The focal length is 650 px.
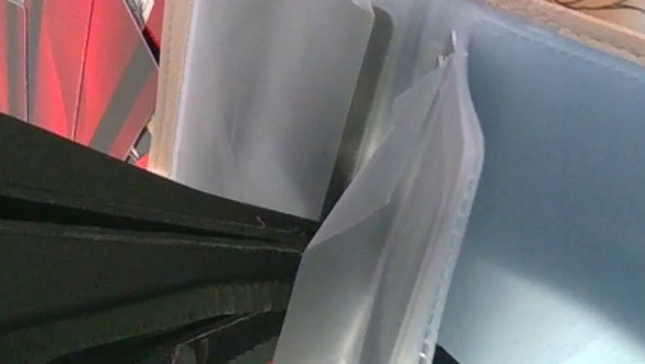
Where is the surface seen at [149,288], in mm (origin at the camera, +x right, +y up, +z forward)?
(-27, -17, 102)

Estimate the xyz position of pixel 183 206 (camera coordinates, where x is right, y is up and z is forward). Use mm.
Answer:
(-26, -4, 118)

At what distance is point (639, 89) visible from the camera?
0.095 meters

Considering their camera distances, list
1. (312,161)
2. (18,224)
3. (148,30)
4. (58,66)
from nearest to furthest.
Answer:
1. (18,224)
2. (312,161)
3. (148,30)
4. (58,66)

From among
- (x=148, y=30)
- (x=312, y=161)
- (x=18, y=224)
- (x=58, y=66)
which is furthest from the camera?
(x=58, y=66)

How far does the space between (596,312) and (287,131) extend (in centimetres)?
7.3

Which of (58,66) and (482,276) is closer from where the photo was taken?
(482,276)

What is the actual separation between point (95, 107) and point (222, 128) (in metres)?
0.079

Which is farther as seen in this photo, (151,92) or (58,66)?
(58,66)

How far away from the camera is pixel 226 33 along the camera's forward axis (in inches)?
6.19

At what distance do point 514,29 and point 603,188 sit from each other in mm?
30

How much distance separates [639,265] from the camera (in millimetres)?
98

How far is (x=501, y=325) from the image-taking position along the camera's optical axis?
117mm

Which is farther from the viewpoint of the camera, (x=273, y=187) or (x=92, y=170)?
(x=273, y=187)

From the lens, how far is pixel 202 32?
0.164 m

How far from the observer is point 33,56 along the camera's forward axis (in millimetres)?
249

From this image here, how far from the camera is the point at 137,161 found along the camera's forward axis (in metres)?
0.202

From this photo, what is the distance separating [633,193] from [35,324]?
89 mm

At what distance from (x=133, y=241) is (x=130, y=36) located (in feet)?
0.355

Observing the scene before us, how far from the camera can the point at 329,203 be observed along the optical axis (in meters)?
0.141

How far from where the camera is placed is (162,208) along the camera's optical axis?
115mm

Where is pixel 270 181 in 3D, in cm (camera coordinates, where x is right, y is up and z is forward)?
(-1.2, 0.0, 15.3)

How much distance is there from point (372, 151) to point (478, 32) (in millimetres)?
31
